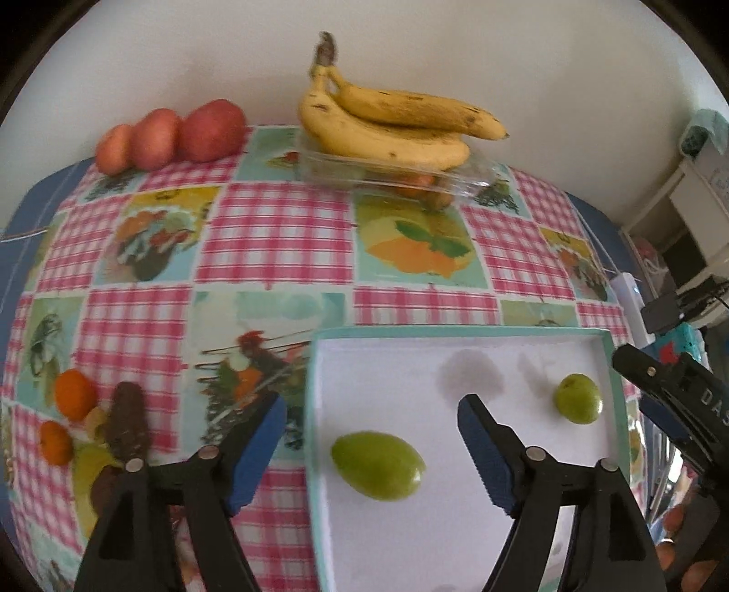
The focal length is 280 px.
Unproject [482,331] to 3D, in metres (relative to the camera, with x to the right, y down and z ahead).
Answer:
(0.080, 0.008, 0.187)

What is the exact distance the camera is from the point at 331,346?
0.179 meters

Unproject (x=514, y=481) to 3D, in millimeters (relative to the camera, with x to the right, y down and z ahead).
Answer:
(42, 46, 63)

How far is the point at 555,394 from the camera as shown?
0.205 meters

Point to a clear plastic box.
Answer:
(396,175)

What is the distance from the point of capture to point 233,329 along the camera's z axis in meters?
0.178

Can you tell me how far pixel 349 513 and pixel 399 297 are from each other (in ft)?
0.512

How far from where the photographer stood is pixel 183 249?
19.1 centimetres

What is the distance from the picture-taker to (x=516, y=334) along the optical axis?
0.199m

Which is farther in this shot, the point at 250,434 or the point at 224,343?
the point at 224,343

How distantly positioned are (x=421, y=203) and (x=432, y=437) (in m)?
0.218

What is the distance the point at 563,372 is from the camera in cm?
21.6

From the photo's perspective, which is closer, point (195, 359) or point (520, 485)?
point (520, 485)

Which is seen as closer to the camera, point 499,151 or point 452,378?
point 452,378

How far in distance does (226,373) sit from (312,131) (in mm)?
194

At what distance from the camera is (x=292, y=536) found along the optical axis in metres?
0.133

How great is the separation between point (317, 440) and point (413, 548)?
0.102m

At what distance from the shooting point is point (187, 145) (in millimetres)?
209
